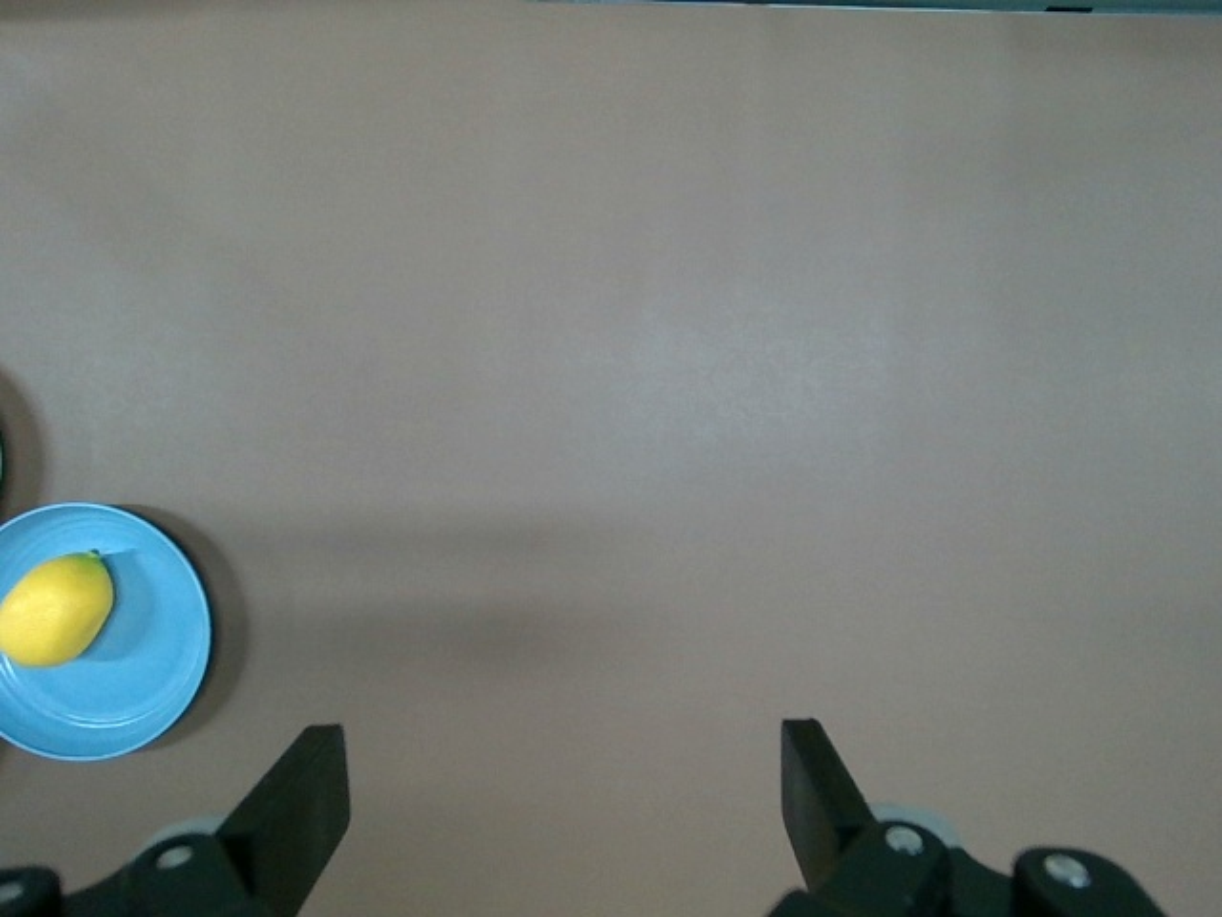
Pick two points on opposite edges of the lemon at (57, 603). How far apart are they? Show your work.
Real size ≈ 7.6 cm
Endpoints: (57, 558), (57, 663)
Apparent size = 663 - 558 = 105 px
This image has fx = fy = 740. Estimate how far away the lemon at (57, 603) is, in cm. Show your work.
Depth = focal length * real size / apparent size = 740 * 7.6 / 105 = 53.6 cm
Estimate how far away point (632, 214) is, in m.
0.57
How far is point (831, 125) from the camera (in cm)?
57.2
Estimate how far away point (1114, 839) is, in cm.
59.0
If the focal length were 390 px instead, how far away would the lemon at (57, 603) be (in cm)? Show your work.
Depth = focal length * real size / apparent size = 390 * 7.6 / 105 = 28.2 cm
